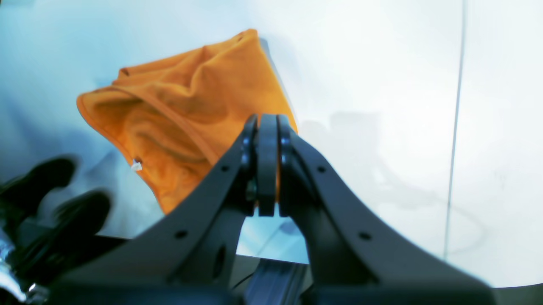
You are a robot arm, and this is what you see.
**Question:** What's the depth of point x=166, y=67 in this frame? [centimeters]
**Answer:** Looks like 24.4 cm.

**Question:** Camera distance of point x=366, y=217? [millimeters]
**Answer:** It's about 65 mm away.

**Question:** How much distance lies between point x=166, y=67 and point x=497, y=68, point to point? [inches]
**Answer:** It comes to 11.3 in.

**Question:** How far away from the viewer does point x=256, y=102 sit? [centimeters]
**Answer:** About 21.7 cm from the camera.

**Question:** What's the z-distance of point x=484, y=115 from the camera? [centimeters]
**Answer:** That's 17.7 cm.

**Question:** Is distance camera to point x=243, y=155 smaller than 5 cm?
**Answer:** no

